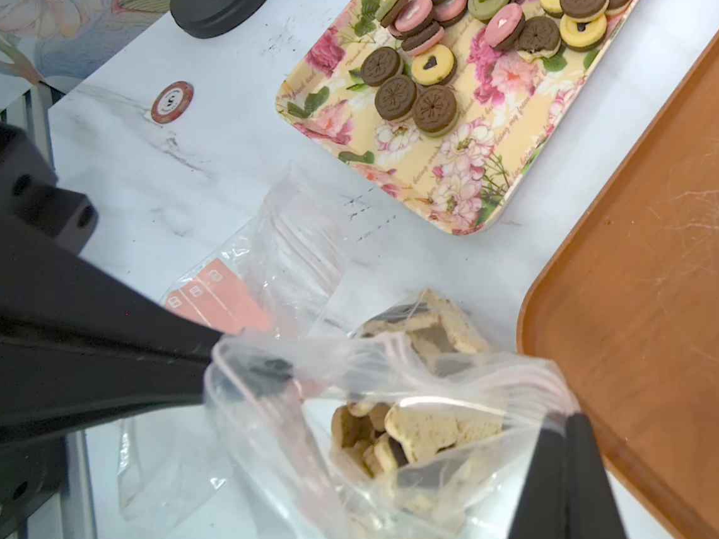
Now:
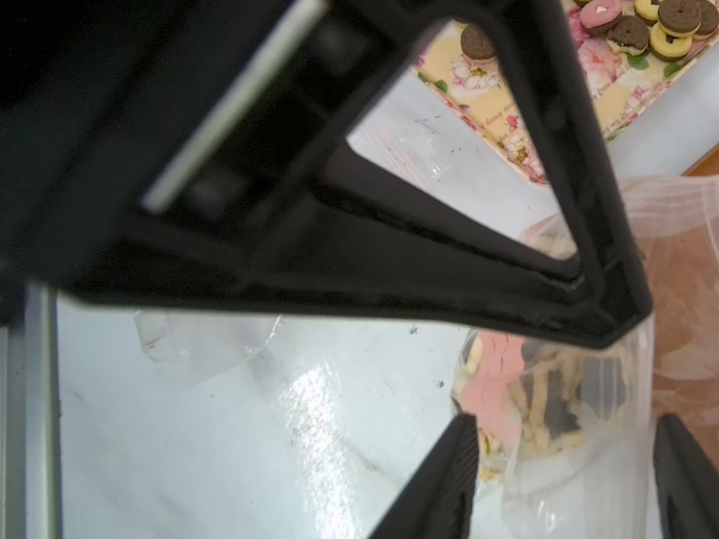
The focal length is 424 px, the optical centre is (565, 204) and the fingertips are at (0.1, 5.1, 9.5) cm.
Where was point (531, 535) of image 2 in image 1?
out of view
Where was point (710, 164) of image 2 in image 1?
[646, 153]
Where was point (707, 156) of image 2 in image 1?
[639, 144]
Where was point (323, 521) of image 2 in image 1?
out of view
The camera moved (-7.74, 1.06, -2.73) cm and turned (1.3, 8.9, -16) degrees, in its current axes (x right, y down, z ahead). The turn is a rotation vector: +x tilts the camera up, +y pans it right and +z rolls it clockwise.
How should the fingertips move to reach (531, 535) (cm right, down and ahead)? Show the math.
Same point in image 1: out of view, so can't triangulate
Depth ≈ 17.9 cm
Right of the camera ≈ -1.4 cm
Down from the camera ≈ 13.1 cm
Offset = (right, down, depth) - fingertips = (-1.4, 13.1, 17.9) - (0.1, 5.1, 9.5) = (-1.5, 8.0, 8.4) cm
Between the fingers? no
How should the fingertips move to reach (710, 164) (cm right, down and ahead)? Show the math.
Same point in image 1: (646, 153)
Lens distortion: small
Without the rotation = (646, 153) rotated by (-1.3, -8.9, 16) degrees = (589, 178)
Parallax in x = 589 - 710 = -121 px
Pixels from centre = 589 - 565 = 24 px
Depth = (focal length × move right - pixels from centre × move ahead) / parallax = (424 × (-7.74) - 24 × (-2.73)) / (-121) = (-3281.76 - (-65.52)) / (-121) = -3216.24 / (-121) = 26.6 cm
Right of the camera ≈ 9.1 cm
Down from the camera ≈ -2.3 cm
Offset = (right, down, depth) - fingertips = (9.1, -2.3, 26.6) - (0.1, 5.1, 9.5) = (9.0, -7.4, 17.1) cm
Between the fingers? no
